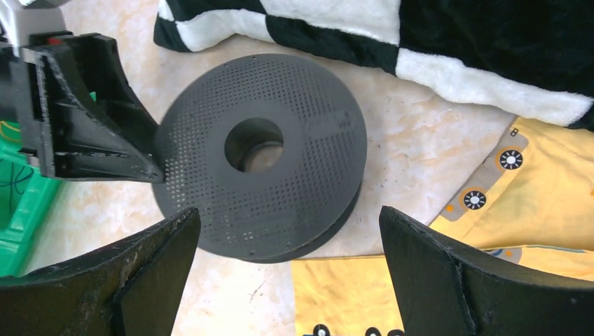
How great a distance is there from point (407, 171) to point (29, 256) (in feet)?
1.901

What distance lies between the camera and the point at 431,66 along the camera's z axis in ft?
0.843

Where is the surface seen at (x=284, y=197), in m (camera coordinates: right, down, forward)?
(-0.010, 0.023, 0.254)

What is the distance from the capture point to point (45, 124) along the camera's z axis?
215 mm

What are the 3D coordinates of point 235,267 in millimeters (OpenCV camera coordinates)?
(-73, 115, 358)

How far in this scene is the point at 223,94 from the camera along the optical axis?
0.951ft

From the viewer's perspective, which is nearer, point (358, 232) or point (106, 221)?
point (358, 232)

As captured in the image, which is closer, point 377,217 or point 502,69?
point 502,69

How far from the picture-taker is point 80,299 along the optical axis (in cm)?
6.5

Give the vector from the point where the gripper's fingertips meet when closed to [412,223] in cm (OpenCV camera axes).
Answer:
(4.7, 0.0, -3.6)

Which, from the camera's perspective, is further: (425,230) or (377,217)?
(377,217)

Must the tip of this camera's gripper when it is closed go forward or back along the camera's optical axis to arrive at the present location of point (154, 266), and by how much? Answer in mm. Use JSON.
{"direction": "back", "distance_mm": 50}

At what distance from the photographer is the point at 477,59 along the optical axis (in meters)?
0.230

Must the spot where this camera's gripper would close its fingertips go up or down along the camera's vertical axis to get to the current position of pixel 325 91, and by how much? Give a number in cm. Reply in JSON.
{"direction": "up", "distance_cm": 9.1}

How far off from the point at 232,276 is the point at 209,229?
0.405 ft

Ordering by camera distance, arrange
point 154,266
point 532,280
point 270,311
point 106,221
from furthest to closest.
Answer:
point 106,221, point 270,311, point 154,266, point 532,280

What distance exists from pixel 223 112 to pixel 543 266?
1.004ft

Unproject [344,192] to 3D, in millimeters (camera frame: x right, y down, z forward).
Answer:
(39, 18, 249)

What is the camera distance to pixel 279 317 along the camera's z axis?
0.332 m

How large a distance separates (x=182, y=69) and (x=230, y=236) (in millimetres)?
285

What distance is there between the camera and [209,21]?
36.2cm

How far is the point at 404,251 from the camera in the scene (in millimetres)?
116

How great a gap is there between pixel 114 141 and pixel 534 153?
1.187 feet

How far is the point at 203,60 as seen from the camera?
418mm

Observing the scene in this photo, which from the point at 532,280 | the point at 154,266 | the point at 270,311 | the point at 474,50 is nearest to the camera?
the point at 532,280

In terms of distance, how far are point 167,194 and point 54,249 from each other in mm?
335

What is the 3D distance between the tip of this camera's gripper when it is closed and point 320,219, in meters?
0.102
